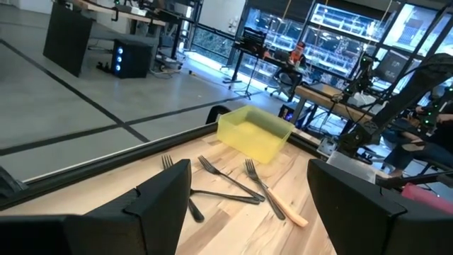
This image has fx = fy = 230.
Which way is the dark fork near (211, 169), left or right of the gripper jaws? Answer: left
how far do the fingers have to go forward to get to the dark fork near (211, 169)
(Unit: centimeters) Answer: 36.7
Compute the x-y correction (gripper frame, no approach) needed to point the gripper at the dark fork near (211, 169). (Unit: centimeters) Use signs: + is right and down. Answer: (-5.2, 21.0)
